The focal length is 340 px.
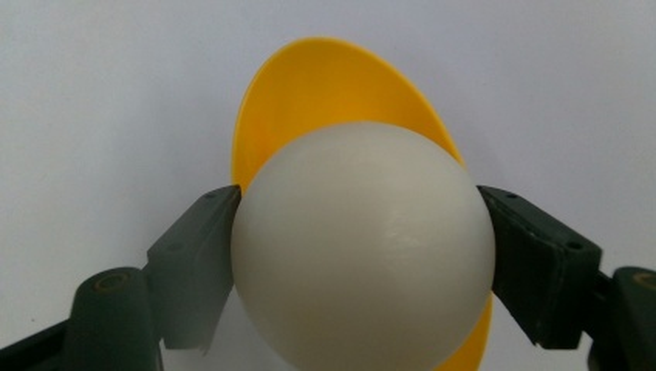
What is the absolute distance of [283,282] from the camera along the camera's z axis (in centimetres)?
7.4

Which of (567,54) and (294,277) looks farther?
(567,54)

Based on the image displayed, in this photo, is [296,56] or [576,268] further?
[296,56]

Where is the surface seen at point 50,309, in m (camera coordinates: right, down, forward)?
(-0.138, 0.062, 0.166)

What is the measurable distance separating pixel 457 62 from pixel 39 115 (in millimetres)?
215

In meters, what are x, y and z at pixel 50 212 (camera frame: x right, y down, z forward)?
(-0.141, 0.014, 0.169)

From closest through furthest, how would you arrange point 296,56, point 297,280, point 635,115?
point 297,280 → point 296,56 → point 635,115

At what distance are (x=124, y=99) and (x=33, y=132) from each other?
1.99 inches

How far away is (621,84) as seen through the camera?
163 mm

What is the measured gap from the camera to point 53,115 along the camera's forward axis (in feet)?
0.565

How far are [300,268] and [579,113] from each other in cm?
16.6

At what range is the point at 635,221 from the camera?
0.158m

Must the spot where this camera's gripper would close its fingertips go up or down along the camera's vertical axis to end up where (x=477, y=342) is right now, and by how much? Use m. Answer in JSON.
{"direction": "down", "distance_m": 0.036}

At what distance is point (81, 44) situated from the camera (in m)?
0.174

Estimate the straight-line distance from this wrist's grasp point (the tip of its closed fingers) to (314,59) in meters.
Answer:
0.052

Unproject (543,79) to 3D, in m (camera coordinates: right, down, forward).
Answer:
(0.107, -0.052, 0.164)

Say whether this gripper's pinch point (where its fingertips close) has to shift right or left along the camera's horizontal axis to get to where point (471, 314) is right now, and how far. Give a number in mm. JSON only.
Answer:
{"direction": "right", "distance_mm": 24}

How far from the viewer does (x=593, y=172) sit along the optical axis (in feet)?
0.526

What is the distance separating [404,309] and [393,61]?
133 millimetres

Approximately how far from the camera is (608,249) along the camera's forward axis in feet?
0.517

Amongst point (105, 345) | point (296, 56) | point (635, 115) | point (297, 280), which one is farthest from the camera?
point (635, 115)

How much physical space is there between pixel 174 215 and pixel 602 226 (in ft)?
0.679

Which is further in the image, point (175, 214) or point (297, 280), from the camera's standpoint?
point (175, 214)

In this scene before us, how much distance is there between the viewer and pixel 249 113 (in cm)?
11.0

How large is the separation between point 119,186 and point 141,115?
38 millimetres

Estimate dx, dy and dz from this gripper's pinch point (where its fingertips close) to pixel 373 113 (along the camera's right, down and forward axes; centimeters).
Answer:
(0.8, -3.3, 1.1)

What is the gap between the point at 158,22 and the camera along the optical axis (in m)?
0.174
